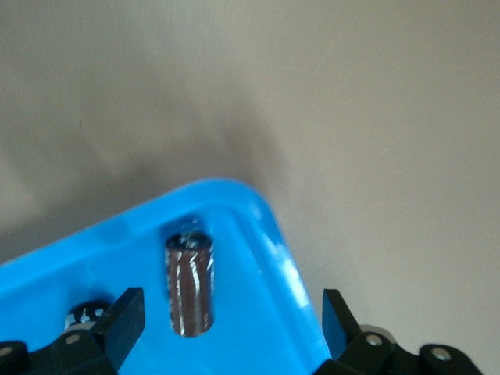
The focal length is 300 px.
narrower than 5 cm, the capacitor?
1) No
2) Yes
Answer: 2) Yes
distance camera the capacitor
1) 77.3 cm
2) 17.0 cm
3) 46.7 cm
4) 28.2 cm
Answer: 2) 17.0 cm
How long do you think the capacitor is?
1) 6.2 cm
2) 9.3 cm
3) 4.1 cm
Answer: 1) 6.2 cm
